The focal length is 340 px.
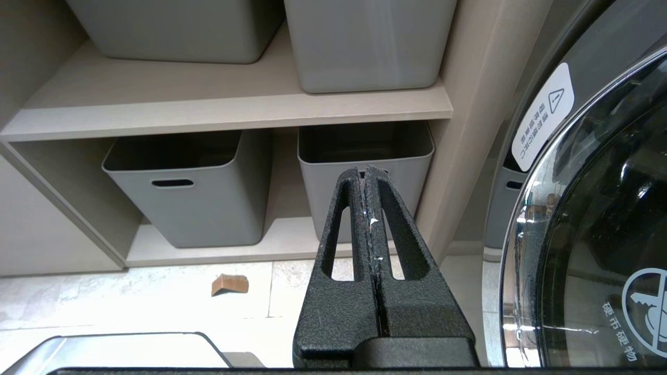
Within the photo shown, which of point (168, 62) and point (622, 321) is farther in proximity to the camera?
point (168, 62)

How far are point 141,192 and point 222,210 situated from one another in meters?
0.16

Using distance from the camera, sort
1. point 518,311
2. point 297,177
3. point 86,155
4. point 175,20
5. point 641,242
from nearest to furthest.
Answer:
point 641,242 < point 518,311 < point 175,20 < point 86,155 < point 297,177

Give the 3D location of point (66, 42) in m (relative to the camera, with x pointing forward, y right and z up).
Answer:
(0.678, -0.547, 0.297)

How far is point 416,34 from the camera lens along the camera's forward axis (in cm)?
48.3

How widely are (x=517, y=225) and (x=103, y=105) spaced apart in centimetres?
65.9

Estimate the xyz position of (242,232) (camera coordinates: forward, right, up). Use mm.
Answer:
(793, -219, -104)

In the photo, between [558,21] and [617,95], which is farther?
[558,21]

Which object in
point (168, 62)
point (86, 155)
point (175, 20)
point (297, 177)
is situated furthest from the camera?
point (297, 177)

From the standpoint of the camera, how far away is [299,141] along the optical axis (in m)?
0.66

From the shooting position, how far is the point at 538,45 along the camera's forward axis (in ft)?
1.24

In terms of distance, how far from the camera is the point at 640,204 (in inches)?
8.93

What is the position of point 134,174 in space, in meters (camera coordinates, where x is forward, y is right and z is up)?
(0.627, -0.376, 0.026)

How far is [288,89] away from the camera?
1.922ft

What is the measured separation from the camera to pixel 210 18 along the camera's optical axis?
0.57m

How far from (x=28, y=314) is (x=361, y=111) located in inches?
35.62

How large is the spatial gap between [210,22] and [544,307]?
0.63 metres

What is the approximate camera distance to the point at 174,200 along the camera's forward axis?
0.69 m

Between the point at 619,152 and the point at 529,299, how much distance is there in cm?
17.3

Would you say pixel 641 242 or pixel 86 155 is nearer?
pixel 641 242

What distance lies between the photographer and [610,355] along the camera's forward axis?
0.25 meters

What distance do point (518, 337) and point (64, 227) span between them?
32.64 inches

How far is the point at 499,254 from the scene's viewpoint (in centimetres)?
37.3
